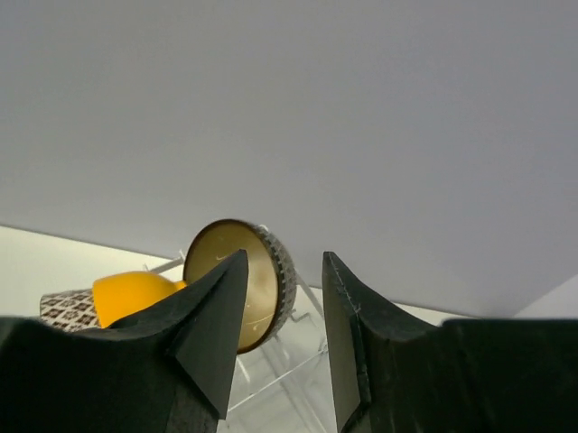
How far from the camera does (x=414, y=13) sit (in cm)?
29.1

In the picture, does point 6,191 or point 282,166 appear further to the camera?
point 6,191

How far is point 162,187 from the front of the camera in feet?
1.63

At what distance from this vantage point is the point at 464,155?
0.39 meters

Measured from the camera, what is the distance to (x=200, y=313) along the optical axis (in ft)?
0.27

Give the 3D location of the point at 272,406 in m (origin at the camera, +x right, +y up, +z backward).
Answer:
(-0.035, -0.277, -0.509)

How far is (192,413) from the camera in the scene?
0.254ft

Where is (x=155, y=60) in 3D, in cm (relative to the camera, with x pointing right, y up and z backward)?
(-14.0, 15.3, -35.1)

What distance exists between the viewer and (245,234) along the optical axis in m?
0.29

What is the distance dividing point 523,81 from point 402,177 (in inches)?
6.01

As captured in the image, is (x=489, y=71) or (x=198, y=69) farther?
(x=198, y=69)

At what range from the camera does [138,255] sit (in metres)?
0.63

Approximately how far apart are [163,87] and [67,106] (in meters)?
0.13

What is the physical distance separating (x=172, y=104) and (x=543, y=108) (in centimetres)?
37.5

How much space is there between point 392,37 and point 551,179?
250 mm

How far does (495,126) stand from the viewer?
0.36 meters

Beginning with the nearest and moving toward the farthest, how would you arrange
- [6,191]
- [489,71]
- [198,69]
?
1. [489,71]
2. [198,69]
3. [6,191]
